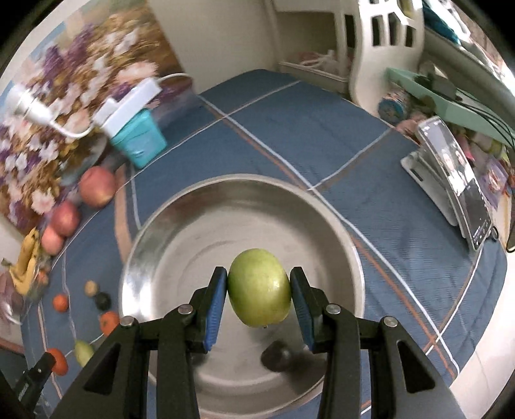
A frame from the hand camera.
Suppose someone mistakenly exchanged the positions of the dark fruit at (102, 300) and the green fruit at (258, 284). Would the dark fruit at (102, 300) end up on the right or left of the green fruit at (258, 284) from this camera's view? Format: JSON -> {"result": "right"}
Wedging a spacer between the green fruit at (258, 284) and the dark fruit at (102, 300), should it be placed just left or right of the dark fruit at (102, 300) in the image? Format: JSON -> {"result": "right"}
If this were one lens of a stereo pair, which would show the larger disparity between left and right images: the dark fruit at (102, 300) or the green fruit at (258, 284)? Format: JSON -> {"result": "the green fruit"}
